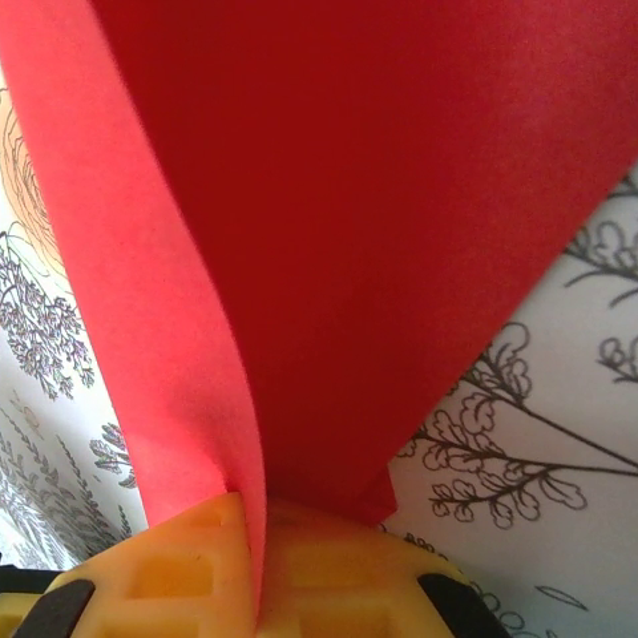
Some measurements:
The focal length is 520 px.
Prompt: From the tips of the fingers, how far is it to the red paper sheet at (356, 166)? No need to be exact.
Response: 7 centimeters.

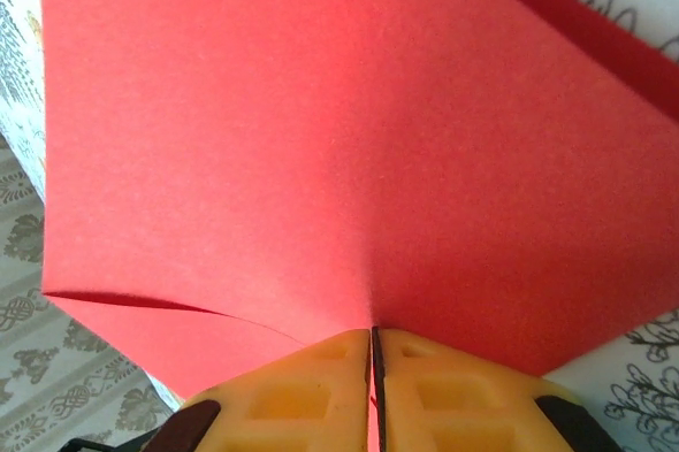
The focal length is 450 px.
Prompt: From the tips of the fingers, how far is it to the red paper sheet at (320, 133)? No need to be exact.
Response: 5 centimeters.

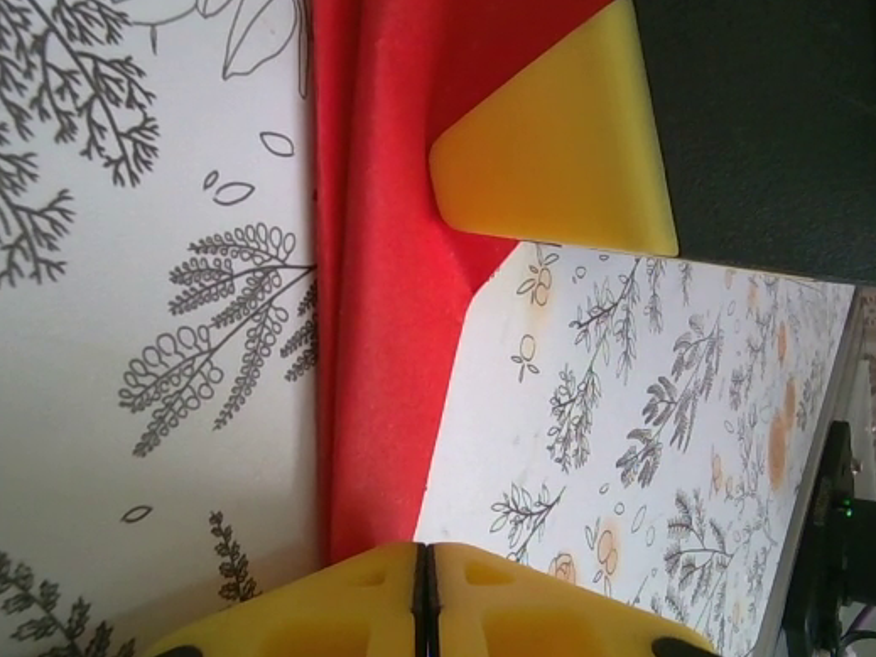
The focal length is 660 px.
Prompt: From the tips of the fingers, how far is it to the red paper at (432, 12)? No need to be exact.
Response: 9 centimeters.

